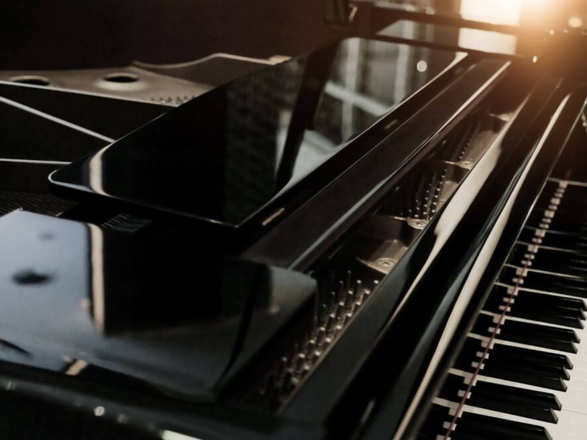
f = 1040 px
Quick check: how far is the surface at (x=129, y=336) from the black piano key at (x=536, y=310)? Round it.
Best guess: 46 cm.
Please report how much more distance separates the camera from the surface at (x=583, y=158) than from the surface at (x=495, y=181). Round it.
The gap is 36 cm.
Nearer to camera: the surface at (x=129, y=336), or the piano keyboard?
Going with the surface at (x=129, y=336).
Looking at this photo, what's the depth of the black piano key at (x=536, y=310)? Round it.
Its depth is about 101 cm.
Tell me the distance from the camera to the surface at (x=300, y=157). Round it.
The camera is 92 cm from the surface at (x=300, y=157).
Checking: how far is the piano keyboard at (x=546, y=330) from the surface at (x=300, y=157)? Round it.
29 cm or so.
